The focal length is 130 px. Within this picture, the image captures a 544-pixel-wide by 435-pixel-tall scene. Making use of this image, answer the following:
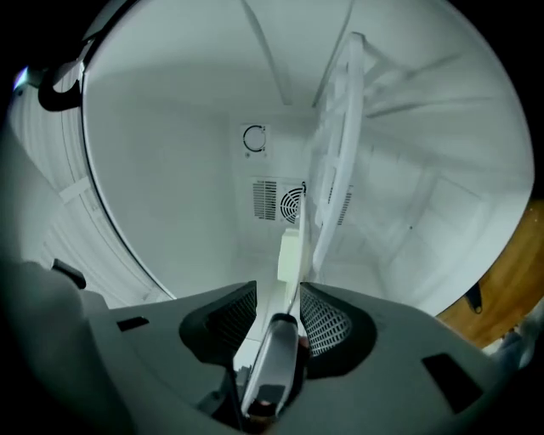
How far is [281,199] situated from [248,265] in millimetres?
201

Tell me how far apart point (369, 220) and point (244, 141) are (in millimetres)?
326

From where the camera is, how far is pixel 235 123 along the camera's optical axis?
220 millimetres

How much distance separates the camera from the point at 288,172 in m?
0.252

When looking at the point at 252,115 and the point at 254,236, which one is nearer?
the point at 252,115

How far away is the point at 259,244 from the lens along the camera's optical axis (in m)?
0.352

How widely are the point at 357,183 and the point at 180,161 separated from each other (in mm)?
318

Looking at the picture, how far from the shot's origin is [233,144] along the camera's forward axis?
24.2cm

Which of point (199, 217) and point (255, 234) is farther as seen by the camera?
point (255, 234)

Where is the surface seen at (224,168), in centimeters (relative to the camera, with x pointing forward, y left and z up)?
(25.7, 9.9, 11.0)

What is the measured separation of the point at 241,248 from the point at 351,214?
303 mm

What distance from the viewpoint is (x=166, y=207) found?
0.496 ft

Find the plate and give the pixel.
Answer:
[329, 191]

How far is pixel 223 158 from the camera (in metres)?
0.246

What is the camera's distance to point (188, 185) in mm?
182

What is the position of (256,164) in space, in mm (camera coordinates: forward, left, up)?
(256, 31, 116)

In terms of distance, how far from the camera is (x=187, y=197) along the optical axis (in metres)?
0.185
